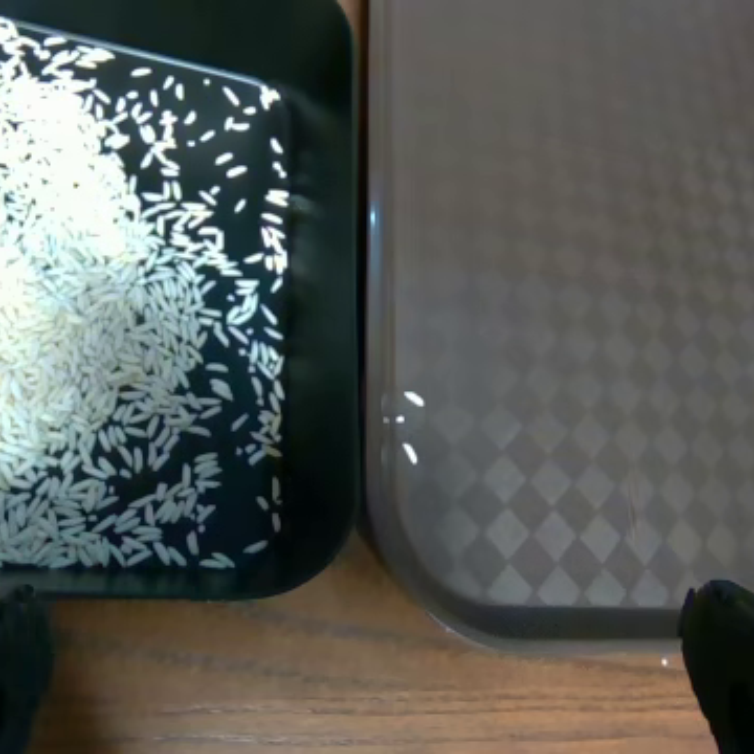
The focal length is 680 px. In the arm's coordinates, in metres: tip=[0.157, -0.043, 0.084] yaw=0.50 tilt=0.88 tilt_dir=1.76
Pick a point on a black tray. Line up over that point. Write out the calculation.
Black tray: at (323, 250)
Spot straight below the gripper: (232, 628)
Offset right in the image ≈ 0.018 m
Offset up in the image ≈ 0.111 m
Image right, in the arm's axes = (cos(yaw), sin(yaw)) = (cos(0.50), sin(0.50)) = (0.878, 0.479)
Image up, in the arm's axes = (-sin(yaw), cos(yaw)) = (-0.479, 0.878)
Move = offset right * image right + offset up * image up = 0.018 * (0.878, 0.479) + 0.111 * (-0.479, 0.878) = (-0.037, 0.106) m
New position = tip + move = (0.157, -0.043) + (-0.037, 0.106) = (0.120, 0.063) m
Length of the move = sqrt((-0.037)^2 + 0.106^2) = 0.112 m
Lined up before moving (within 0.02 m)? 0.112 >= 0.02, so no
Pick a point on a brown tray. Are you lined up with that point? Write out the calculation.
Brown tray: at (633, 315)
Spot straight below the gripper: (232, 628)
Offset right in the image ≈ 0.148 m
Offset up in the image ≈ 0.117 m
Image right, in the arm's axes = (cos(yaw), sin(yaw)) = (cos(0.50), sin(0.50)) = (0.878, 0.479)
Image up, in the arm's axes = (-sin(yaw), cos(yaw)) = (-0.479, 0.878)
Move = offset right * image right + offset up * image up = 0.148 * (0.878, 0.479) + 0.117 * (-0.479, 0.878) = (0.074, 0.174) m
New position = tip + move = (0.157, -0.043) + (0.074, 0.174) = (0.231, 0.131) m
Length of the move = sqrt(0.074^2 + 0.174^2) = 0.189 m
Lined up (within 0.02 m)? 0.189 >= 0.02, so no
